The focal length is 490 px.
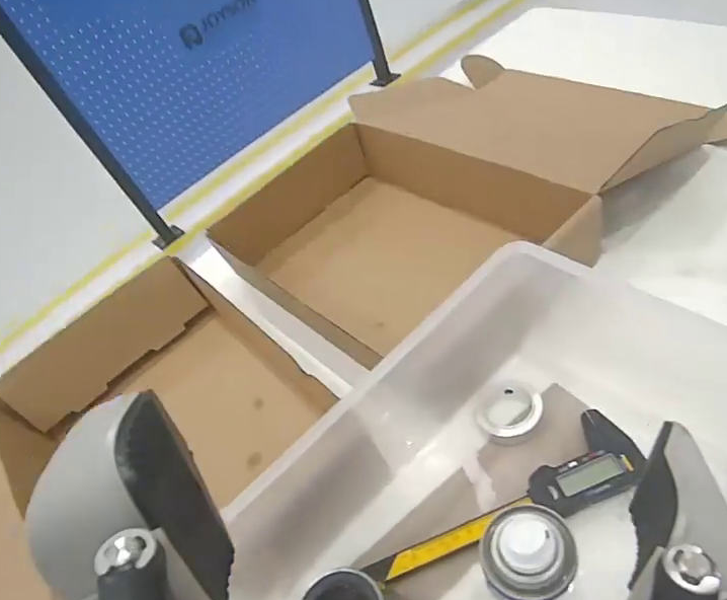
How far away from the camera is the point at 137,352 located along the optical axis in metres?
0.510

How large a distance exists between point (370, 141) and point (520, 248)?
323 millimetres

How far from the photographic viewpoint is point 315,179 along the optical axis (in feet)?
1.958

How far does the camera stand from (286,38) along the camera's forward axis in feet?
8.413

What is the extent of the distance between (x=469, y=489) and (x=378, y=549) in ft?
0.247

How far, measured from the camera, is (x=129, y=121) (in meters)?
2.278

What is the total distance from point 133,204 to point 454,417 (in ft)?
7.806

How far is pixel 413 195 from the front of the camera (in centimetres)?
57.8

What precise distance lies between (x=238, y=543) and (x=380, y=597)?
0.090 meters

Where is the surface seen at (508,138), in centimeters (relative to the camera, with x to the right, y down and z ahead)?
(14.3, -15.8, 49.9)

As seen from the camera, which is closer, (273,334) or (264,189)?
(273,334)

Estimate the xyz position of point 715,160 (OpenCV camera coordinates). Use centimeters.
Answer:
(34.5, -14.1, 46.8)

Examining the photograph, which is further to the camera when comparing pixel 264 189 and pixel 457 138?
pixel 264 189

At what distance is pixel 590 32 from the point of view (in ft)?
2.396

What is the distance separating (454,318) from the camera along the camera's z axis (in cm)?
31.4

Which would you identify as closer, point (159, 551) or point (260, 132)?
point (159, 551)

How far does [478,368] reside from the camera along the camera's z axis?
359 millimetres
